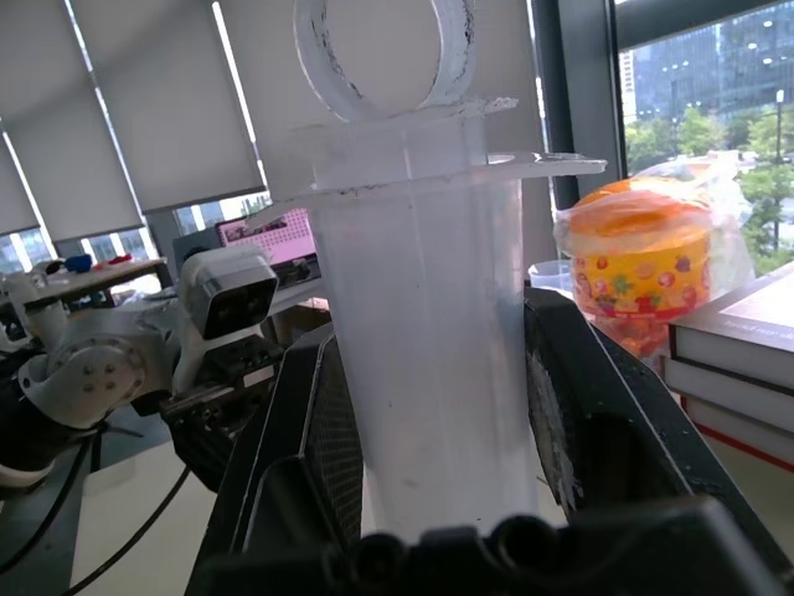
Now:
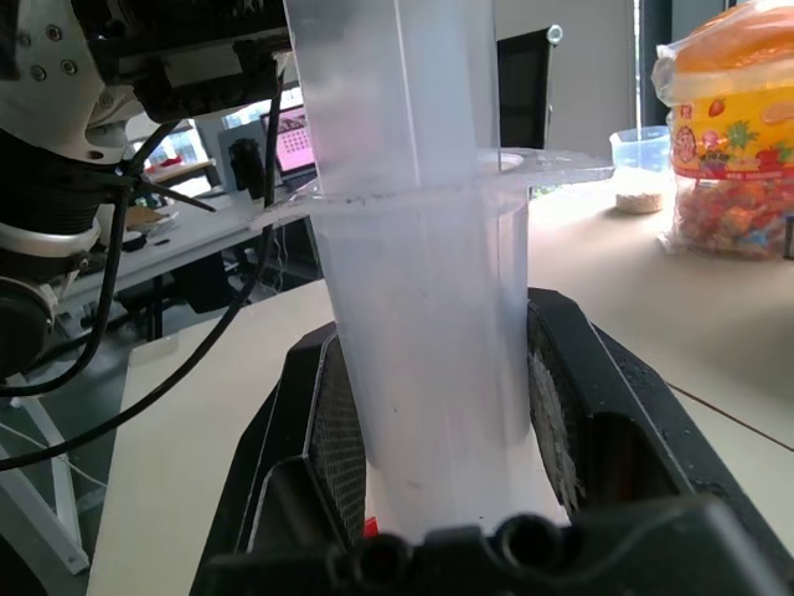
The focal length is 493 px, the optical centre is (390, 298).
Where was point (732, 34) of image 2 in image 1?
[605, 212]
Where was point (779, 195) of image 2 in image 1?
[659, 329]
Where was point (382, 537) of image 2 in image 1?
on the gripper
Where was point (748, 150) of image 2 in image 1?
[629, 296]
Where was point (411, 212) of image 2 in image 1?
moved
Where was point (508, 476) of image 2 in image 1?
moved
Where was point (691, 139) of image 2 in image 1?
[587, 284]
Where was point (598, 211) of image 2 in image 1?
hidden
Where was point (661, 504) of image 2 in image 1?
on the gripper
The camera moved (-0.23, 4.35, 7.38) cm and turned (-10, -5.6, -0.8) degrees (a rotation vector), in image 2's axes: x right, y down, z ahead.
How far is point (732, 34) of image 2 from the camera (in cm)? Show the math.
Same point in image 1: (605, 212)
Lens distortion: small
Corrected for the turn = (605, 212) rotated by (10, 5.6, 0.8) degrees = (680, 116)
Shift in y = 116 - 34 = 82 px
Pixels from centre = 116 - 298 = -182 px
Depth = (focal length * move down - pixels from centre * move ahead) / shift = (493 * 4.35 - (-182) * 7.38) / 82 = (2144.55 - (-1343.16)) / 82 = 3487.71 / 82 = 42.5 cm
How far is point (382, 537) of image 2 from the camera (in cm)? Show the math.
Same point in image 1: it moves with the camera, so can't triangulate
Depth by eye ≈ 5.8 cm
